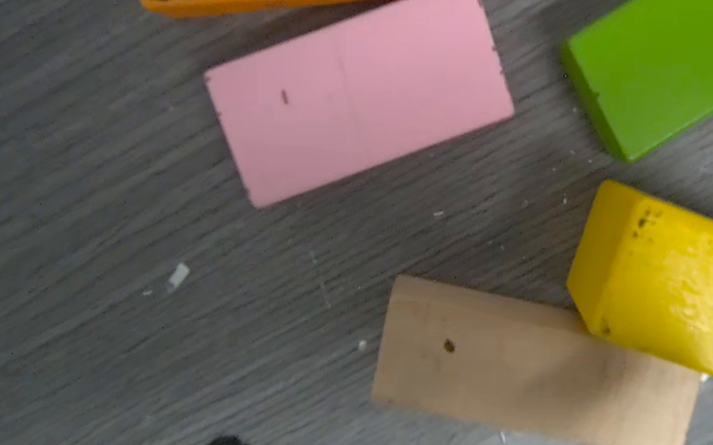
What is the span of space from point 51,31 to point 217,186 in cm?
4.9

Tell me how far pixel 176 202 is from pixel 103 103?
0.088 feet

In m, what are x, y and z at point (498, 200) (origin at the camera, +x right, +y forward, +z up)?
(0.036, 0.126, 0.005)

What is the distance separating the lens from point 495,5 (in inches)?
4.60

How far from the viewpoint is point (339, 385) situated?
0.143 meters

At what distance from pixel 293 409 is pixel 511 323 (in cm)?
6.1

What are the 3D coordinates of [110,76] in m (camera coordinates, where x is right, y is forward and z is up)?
(-0.055, 0.139, 0.033)

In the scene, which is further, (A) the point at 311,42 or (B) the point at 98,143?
(B) the point at 98,143

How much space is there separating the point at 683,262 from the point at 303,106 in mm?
85

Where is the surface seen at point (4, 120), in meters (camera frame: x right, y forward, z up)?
(-0.078, 0.145, 0.023)

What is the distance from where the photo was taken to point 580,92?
4.38 inches

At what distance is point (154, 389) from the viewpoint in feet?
0.499

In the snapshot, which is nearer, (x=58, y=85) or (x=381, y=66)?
(x=381, y=66)

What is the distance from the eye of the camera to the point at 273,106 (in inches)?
4.64

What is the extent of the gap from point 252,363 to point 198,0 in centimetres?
8.2

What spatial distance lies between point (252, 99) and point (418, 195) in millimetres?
42

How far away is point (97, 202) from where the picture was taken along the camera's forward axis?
0.145m

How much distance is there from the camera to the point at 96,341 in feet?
0.500

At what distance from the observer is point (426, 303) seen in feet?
0.396

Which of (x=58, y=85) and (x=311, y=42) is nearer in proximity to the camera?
(x=311, y=42)

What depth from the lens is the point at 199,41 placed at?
0.437 ft
